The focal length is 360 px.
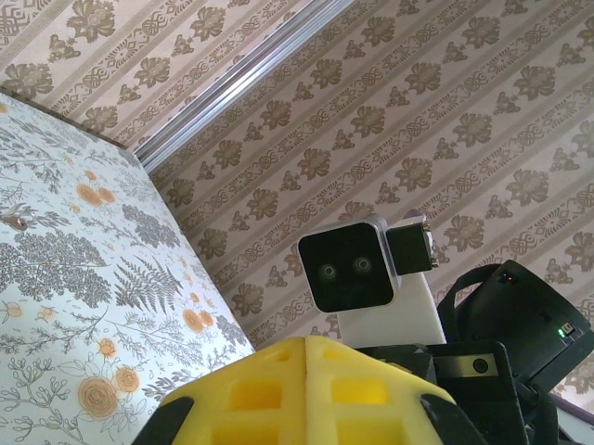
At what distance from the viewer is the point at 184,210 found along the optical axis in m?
0.792

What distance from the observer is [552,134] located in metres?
0.634

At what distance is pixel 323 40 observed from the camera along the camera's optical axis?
766 mm

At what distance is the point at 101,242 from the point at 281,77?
1.662 feet

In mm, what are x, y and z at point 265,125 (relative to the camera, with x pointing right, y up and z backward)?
(-73, 208, -772)

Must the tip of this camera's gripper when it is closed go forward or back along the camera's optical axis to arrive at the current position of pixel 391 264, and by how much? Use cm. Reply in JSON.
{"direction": "forward", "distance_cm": 7.6}

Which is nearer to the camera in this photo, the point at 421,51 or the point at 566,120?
the point at 566,120

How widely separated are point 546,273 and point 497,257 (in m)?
0.079

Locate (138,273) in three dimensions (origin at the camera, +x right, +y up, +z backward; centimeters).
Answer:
(-22.6, -7.0, -50.4)

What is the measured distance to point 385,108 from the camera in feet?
2.342

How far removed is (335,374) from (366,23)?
32.29 inches

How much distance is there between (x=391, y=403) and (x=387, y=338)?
0.123 metres

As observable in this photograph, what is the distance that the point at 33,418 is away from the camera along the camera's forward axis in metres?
0.269

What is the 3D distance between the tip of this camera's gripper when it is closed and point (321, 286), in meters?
0.087

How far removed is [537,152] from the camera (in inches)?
25.03

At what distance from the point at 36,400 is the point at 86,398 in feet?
0.141

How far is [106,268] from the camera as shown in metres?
0.450

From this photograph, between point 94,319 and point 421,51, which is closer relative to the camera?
point 94,319

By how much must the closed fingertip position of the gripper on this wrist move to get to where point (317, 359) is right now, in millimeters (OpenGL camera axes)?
(2, 5, 16)

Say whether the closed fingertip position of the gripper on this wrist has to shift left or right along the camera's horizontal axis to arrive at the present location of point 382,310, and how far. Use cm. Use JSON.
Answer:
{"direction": "right", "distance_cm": 3.9}

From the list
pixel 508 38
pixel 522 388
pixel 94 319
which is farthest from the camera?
pixel 508 38

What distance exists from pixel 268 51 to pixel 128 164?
14.66 inches

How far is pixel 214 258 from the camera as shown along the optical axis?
0.757 metres

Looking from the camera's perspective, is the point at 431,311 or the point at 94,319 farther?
the point at 94,319

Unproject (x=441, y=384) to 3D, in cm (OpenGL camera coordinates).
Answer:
(6.1, -7.0, -15.6)

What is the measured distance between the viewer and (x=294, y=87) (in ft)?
2.519

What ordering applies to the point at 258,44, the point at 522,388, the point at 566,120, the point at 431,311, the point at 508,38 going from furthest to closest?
the point at 258,44
the point at 508,38
the point at 566,120
the point at 522,388
the point at 431,311
